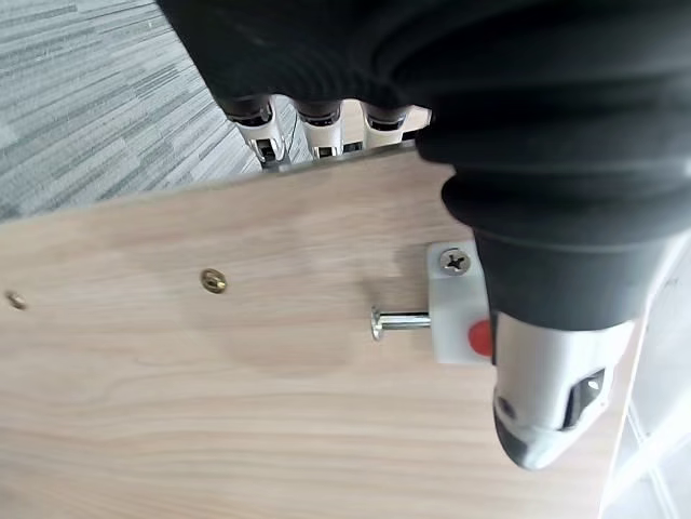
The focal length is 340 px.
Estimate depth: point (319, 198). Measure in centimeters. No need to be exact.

8 cm

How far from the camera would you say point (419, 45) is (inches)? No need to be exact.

2 in

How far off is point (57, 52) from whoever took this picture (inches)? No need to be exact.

29 in

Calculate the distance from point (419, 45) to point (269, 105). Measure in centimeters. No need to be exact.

8 cm

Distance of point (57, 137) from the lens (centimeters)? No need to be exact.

74 cm

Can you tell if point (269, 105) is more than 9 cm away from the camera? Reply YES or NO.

YES

